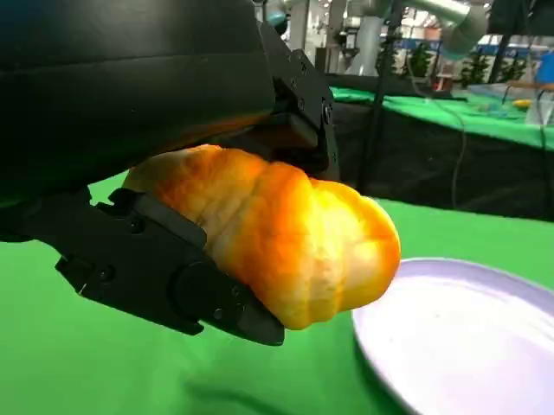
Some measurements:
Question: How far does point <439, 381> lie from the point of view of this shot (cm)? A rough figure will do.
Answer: 22 cm.

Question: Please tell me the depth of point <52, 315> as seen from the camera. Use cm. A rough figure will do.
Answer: 26 cm.

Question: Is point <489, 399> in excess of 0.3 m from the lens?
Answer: No.

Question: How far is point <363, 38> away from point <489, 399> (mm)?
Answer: 1689 mm.

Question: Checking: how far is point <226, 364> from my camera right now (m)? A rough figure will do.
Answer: 0.23 m.

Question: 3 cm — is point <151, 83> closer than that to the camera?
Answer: No.

